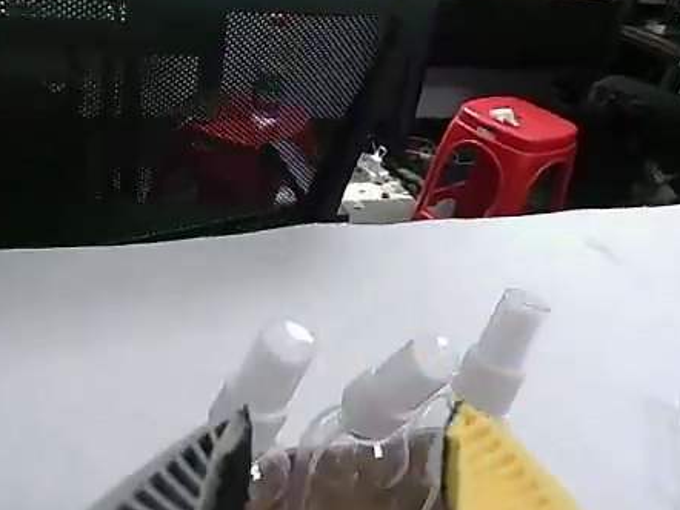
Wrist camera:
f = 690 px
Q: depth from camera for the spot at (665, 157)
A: About 155.7 cm.
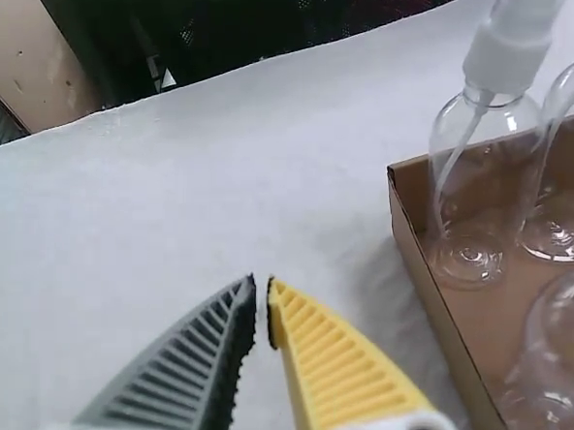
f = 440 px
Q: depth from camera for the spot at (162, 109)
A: About 41.9 cm.
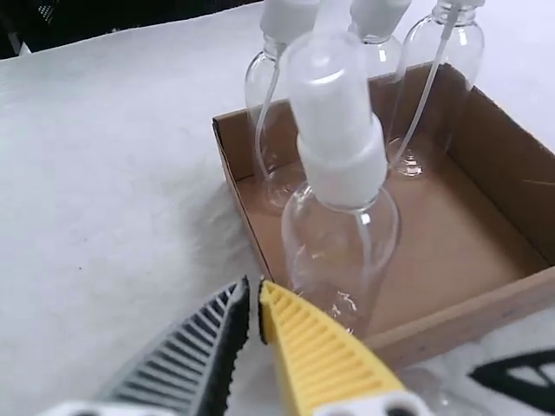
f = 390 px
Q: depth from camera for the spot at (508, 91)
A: About 31.5 cm.
